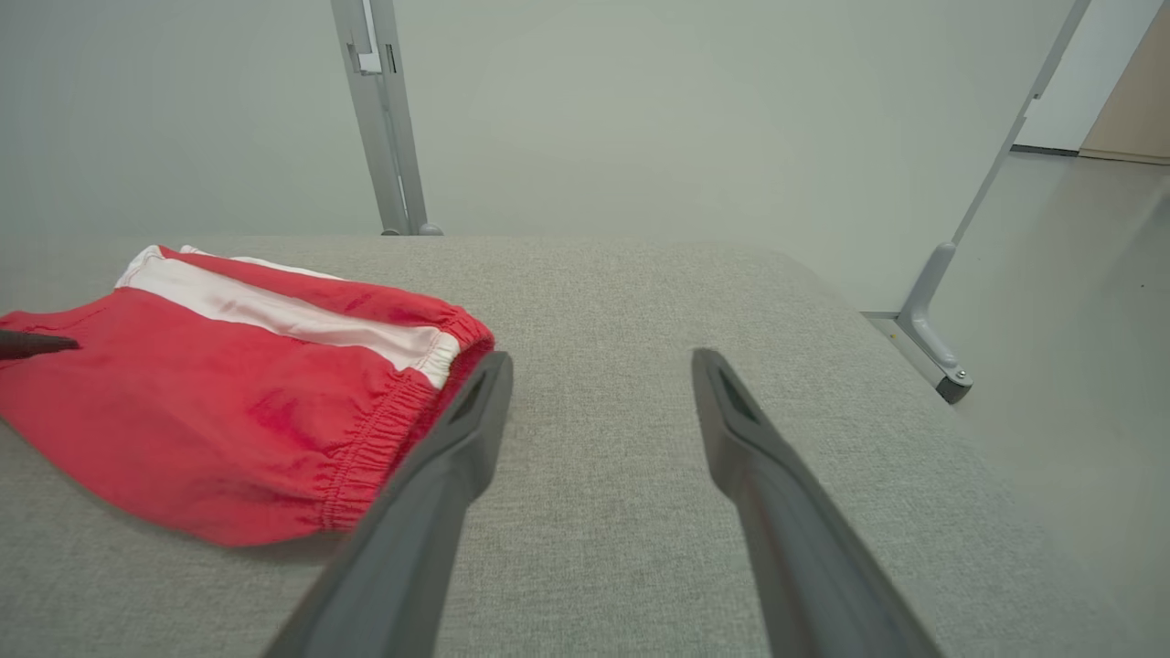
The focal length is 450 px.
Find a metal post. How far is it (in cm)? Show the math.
Position in the image: (379, 120)
Edge pixels: (358, 122), (409, 111)
Span in pixels = √((409 - 358)² + (122 - 111)²) = 52 px
Real span ≈ 7.1 cm
Depth = focal length · real span / span in pixels = 450 · 7.1 / 52 = 61.4 cm
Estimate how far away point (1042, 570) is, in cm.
21.0
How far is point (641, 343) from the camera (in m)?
0.315
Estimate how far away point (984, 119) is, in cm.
68.3
